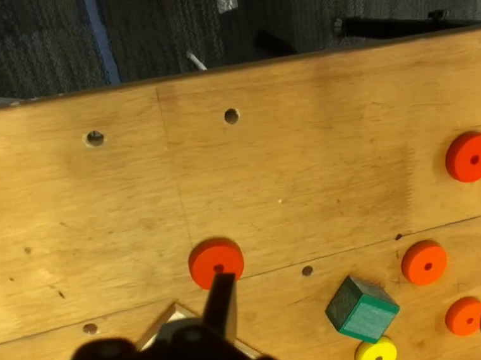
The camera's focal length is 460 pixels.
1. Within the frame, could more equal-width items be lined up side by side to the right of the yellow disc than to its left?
no
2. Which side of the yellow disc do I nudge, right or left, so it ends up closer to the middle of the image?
right
